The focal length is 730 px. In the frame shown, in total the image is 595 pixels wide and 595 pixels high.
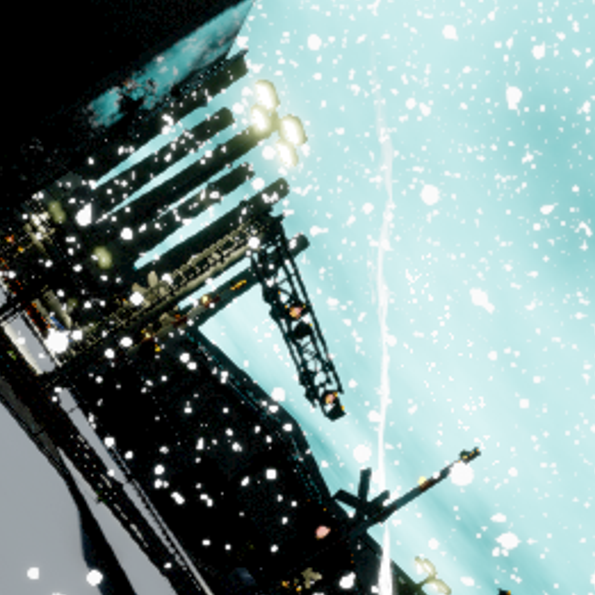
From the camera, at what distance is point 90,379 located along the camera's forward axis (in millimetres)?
46568

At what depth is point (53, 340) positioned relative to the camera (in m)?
5.27

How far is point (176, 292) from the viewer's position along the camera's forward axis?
22569 millimetres

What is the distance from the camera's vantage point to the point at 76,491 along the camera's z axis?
466 inches

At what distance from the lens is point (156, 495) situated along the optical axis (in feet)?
152

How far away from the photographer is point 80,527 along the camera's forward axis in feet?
36.5

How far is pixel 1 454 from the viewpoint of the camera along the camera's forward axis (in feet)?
29.3

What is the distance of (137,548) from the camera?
14.8 meters
